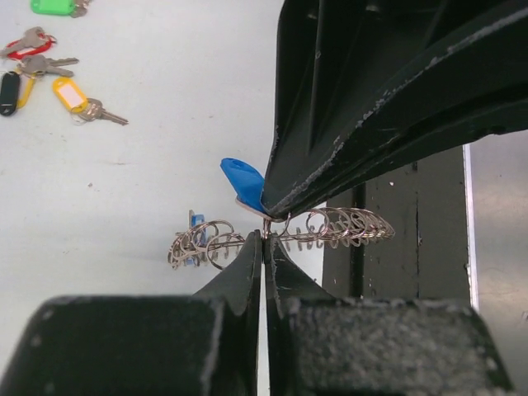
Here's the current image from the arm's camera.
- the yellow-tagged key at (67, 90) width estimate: 0.02 m.
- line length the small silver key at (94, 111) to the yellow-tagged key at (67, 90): 0.04 m.
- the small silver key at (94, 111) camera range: 0.34 m.
